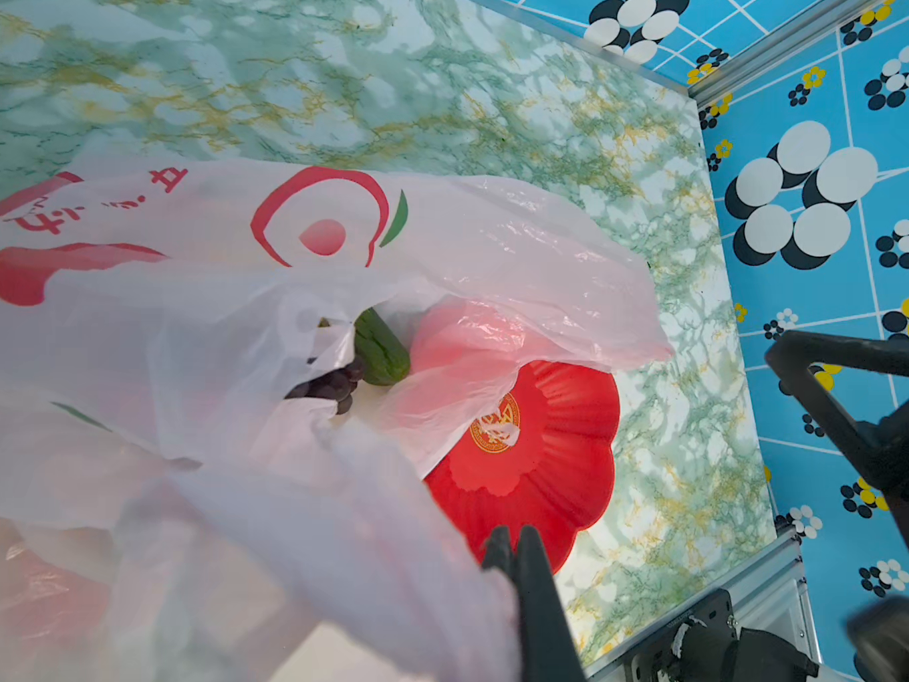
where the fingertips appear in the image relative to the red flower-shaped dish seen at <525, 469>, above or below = below
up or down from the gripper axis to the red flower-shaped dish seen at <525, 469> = down
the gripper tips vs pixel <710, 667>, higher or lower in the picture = higher
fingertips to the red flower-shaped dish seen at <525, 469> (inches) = 15.1
